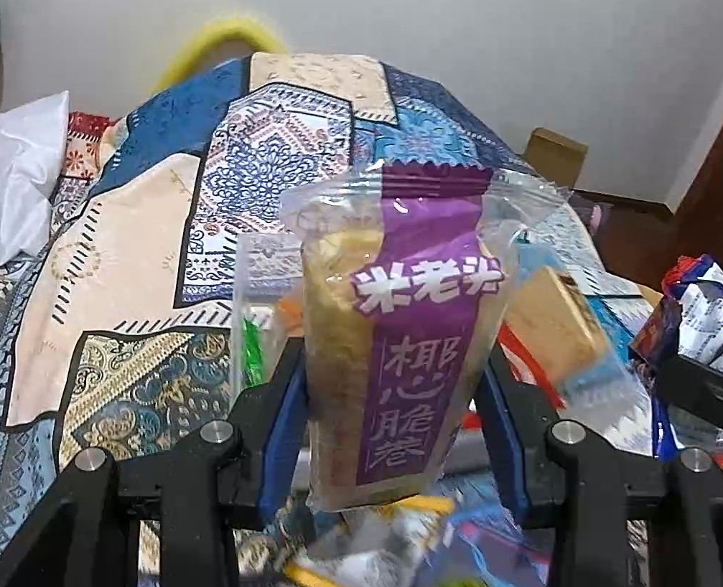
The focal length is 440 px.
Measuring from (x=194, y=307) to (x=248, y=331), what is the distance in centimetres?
9.8

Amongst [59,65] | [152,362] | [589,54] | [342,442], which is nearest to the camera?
[342,442]

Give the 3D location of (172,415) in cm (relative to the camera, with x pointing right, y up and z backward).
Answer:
(-12.5, -8.3, -26.8)

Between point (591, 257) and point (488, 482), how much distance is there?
407mm

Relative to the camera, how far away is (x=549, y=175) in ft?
4.327

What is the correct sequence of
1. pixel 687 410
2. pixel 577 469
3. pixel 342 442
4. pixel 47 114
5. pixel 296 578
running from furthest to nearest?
pixel 47 114
pixel 296 578
pixel 687 410
pixel 342 442
pixel 577 469

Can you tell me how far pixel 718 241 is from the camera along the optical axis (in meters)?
1.572

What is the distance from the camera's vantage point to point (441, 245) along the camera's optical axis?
7.6 cm

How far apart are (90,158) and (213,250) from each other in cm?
53.1

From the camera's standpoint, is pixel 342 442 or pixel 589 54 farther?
pixel 589 54

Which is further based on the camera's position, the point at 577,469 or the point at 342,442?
the point at 342,442

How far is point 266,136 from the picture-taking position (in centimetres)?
47.9

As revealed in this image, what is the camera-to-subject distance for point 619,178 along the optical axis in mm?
1756

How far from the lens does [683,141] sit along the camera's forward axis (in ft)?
5.323

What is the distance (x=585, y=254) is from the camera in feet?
1.801

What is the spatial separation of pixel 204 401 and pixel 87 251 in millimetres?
199

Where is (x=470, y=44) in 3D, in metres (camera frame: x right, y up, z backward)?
(0.352, 0.811, -1.251)

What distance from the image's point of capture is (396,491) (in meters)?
0.118

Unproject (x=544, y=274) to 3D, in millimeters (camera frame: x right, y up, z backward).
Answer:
(125, 11, -285)

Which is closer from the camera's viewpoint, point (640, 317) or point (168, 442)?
point (168, 442)

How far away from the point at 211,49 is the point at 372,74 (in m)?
0.837

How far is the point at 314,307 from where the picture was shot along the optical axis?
3.12 inches

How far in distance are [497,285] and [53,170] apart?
2.737ft
